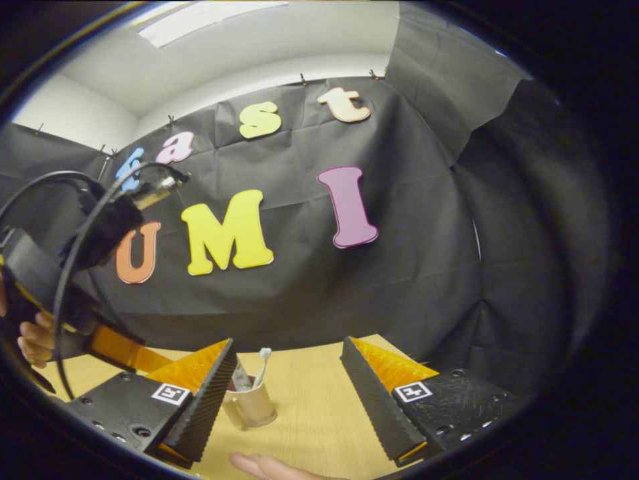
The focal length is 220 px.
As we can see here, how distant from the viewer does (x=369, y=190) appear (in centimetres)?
70.9

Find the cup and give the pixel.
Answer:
(252,403)

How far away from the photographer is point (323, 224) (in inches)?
27.69

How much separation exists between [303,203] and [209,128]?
74.7 cm

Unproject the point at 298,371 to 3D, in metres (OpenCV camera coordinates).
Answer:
(-0.042, 0.392, 0.460)

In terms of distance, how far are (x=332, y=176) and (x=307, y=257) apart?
1.098 ft

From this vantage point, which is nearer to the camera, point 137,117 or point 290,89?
point 290,89

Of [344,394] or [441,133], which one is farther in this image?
[441,133]

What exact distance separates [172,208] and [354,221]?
76.7cm

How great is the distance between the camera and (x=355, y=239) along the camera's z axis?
68.3 centimetres

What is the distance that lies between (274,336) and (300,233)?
413 mm

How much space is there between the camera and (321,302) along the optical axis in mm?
671

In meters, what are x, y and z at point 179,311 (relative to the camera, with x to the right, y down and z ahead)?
(-0.522, 0.307, 0.638)

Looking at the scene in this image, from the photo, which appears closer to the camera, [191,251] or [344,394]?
[344,394]

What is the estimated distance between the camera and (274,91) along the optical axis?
35.80 inches

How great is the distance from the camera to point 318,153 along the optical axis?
2.587 feet

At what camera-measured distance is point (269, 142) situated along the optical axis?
0.829 meters

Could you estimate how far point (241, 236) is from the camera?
0.728 meters
